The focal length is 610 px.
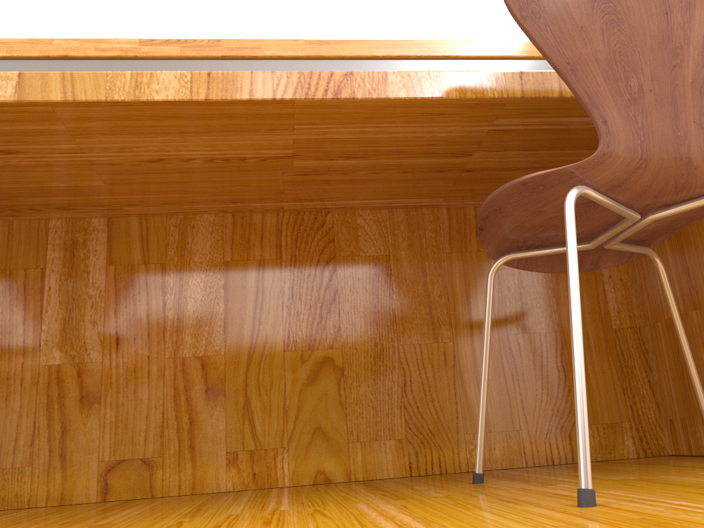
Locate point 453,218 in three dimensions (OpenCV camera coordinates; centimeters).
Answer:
(22, -10, 135)

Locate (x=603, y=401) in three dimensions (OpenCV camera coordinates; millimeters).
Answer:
(524, 287, 1267)

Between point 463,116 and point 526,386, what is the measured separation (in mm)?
597

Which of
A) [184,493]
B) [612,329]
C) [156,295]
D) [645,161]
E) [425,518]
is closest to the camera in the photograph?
[425,518]

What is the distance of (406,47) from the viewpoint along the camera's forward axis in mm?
1508

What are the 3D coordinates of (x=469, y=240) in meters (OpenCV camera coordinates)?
(0.26, -0.05, 1.34)

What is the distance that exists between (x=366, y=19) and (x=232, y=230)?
3858 millimetres

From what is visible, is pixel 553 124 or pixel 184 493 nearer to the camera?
pixel 553 124

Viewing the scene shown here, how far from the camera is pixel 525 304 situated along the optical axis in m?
1.31

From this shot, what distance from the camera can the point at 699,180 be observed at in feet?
2.56

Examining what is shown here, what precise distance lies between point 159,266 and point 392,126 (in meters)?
0.58

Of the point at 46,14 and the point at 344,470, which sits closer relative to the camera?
the point at 344,470

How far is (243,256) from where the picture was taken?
1.28 meters

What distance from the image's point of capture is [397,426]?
3.97 ft

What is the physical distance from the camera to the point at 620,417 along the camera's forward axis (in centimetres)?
126

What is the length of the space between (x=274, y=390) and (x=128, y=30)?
464cm

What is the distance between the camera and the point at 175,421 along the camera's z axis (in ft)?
3.84

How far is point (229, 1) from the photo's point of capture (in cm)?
456

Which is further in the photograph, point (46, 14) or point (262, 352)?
point (46, 14)

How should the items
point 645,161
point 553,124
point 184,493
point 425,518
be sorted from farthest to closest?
point 184,493
point 553,124
point 645,161
point 425,518

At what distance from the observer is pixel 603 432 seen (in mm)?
1250

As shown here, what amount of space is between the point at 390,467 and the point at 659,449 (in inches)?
22.0

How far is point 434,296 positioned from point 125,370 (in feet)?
2.10
